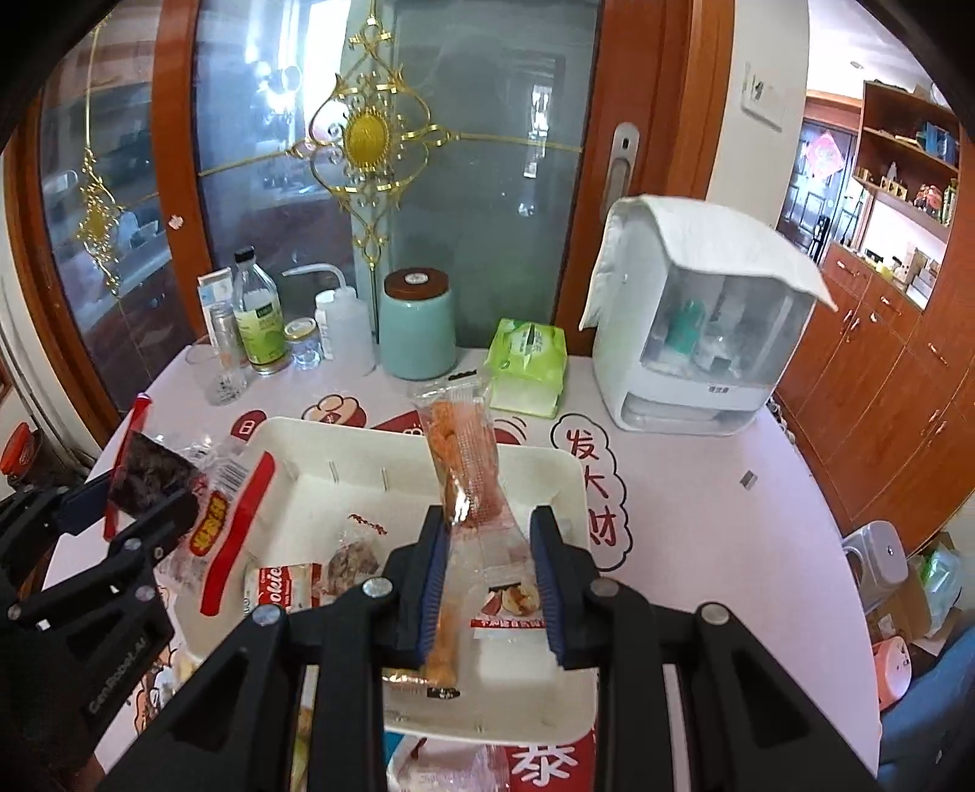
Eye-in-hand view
- gripper aperture needed for the green tissue pack, in cm? Answer in a sentence.
- A gripper closing on the green tissue pack needs an opening of about 10.2 centimeters.
- If I drew a straight line from the green tissue pack at (526, 356) to the green label at (262, 328), how long would it be, in cm? Answer in a sentence.
- Taking depth into account, the green tissue pack at (526, 356) and the green label at (262, 328) are 37.8 centimeters apart.
- I'd like the distance from the camera to the green tissue pack. Measure in cm. Answer in a sentence.
- The distance from the camera to the green tissue pack is 45.8 centimeters.
